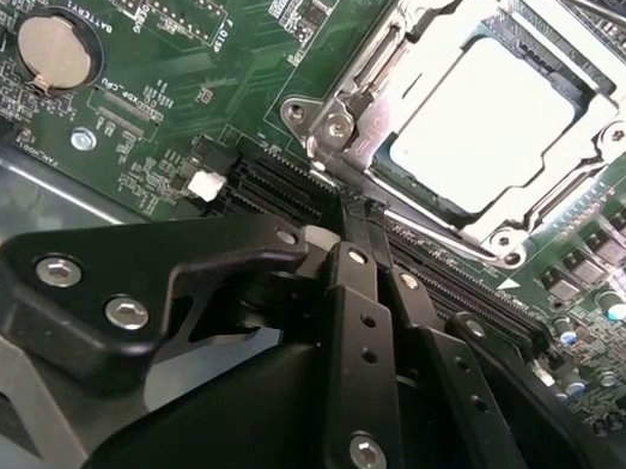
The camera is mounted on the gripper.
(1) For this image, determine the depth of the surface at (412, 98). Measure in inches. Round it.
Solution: 5
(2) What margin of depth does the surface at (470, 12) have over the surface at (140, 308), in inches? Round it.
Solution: 2
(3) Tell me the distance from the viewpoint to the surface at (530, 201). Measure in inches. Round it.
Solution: 6
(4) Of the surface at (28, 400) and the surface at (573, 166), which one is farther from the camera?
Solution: surface at (573, 166)
